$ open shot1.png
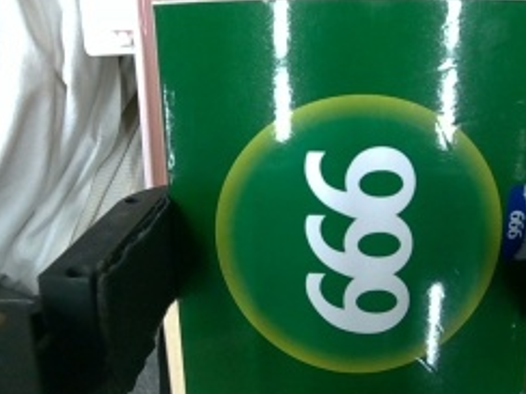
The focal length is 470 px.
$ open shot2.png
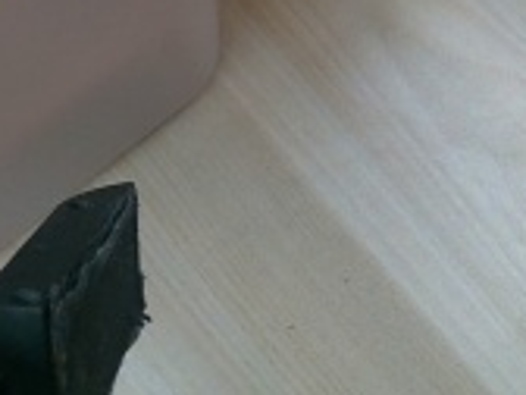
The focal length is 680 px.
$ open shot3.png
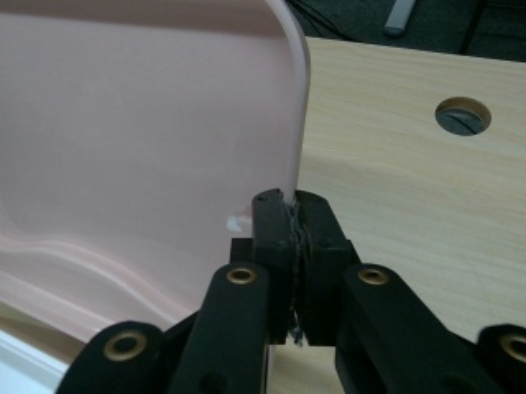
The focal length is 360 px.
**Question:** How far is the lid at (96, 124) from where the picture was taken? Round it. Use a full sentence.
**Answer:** The camera is separated from the lid at (96, 124) by 17 centimetres.

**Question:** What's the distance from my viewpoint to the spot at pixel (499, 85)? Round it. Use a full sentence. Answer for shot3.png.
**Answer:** The distance from the camera to the spot at pixel (499, 85) is 36 centimetres.

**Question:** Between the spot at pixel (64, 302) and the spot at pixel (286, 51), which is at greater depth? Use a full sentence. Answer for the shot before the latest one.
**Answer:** In terms of distance to the camera, between the spot at pixel (64, 302) and the spot at pixel (286, 51) the larger belongs to the spot at pixel (286, 51).

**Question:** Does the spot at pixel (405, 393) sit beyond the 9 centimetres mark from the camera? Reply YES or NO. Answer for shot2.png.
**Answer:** YES

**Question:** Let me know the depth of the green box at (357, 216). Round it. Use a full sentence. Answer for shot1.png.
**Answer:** Seen from the camera, the green box at (357, 216) lies at a depth of 8 centimetres.

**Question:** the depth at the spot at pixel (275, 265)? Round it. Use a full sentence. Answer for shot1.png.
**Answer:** The depth of the spot at pixel (275, 265) is 9 centimetres.

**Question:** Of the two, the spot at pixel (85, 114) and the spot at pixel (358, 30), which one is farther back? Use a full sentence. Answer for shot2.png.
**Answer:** Between the spot at pixel (85, 114) and the spot at pixel (358, 30), the object deeper in the scene is the spot at pixel (358, 30).

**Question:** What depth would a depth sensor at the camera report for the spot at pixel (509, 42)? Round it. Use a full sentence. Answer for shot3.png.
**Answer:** The spot at pixel (509, 42) sits 120 centimetres from the camera.

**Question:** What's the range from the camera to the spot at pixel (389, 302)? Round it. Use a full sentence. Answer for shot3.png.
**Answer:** The camera is separated from the spot at pixel (389, 302) by 6 centimetres.

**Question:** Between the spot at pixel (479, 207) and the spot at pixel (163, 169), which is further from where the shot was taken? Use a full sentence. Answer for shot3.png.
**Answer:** Checking the spot at pixel (163, 169) against the spot at pixel (479, 207), the farther from the camera turns out to be the spot at pixel (479, 207).

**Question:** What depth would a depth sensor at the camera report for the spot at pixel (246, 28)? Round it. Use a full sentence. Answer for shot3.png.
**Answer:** The z-distance from the camera to the spot at pixel (246, 28) is 11 centimetres.

